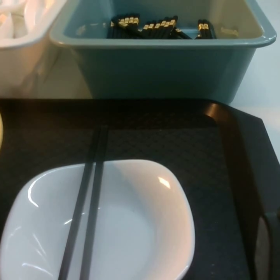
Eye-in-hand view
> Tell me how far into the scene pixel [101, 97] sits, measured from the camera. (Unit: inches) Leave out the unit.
16.3
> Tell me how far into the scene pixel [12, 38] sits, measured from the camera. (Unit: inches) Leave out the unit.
17.7
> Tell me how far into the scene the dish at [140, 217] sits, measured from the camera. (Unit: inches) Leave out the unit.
11.0
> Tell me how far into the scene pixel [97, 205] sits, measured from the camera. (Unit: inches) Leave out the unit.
11.4
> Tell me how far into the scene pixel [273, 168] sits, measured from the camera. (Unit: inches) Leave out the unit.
11.1
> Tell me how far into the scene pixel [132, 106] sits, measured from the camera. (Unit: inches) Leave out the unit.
15.8
